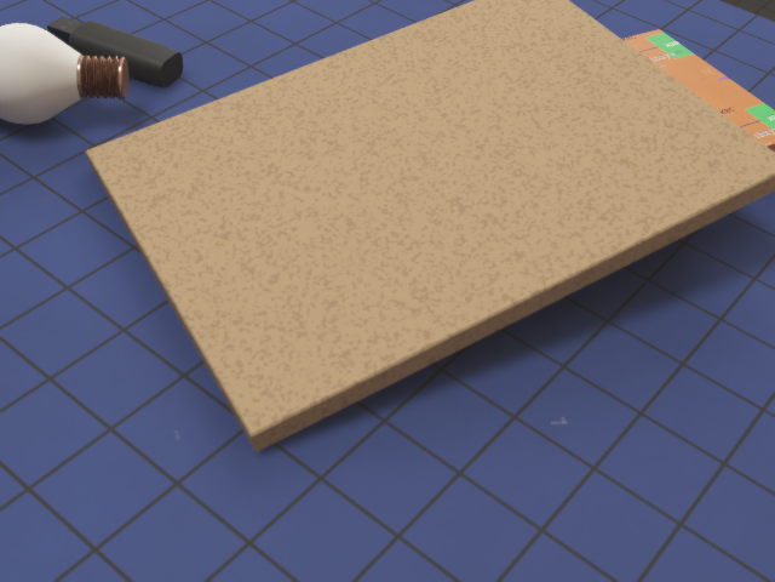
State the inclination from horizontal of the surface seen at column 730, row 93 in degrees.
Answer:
0 deg
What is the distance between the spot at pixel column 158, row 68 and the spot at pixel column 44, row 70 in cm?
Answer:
4.4 cm
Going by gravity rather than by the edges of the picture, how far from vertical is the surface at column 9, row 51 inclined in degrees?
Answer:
58 deg
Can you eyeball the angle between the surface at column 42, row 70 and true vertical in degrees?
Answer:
31 deg
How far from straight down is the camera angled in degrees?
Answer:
47 deg
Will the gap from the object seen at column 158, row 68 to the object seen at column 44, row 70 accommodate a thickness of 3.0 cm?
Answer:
No
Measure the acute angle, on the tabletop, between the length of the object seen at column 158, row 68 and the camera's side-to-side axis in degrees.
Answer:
26 deg
